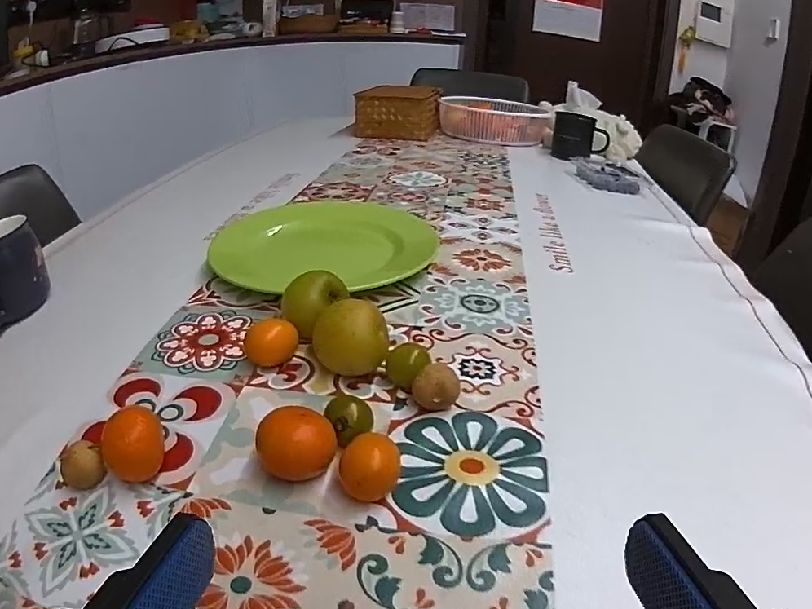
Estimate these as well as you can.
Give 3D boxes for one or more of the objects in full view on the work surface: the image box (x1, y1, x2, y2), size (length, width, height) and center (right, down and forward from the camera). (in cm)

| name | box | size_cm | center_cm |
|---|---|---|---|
| orange fruit | [338, 433, 400, 502] | [2.8, 2.7, 2.9] | [-1.8, 8.5, 24.2] |
| orange fruit | [255, 405, 338, 482] | [4.0, 2.8, 3.5] | [-5.7, 7.6, 24.7] |

